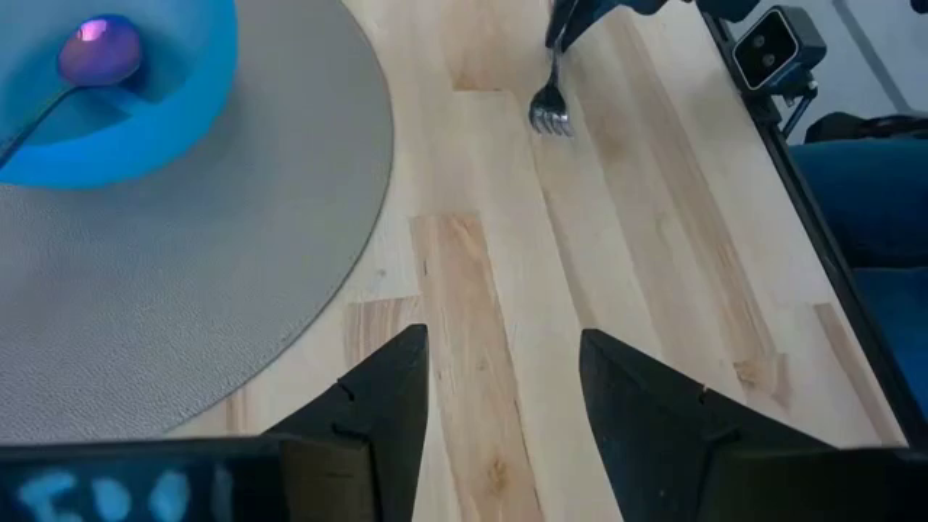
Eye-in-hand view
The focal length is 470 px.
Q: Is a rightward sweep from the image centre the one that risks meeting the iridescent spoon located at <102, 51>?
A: no
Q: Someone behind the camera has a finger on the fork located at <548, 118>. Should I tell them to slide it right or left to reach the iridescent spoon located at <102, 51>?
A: left
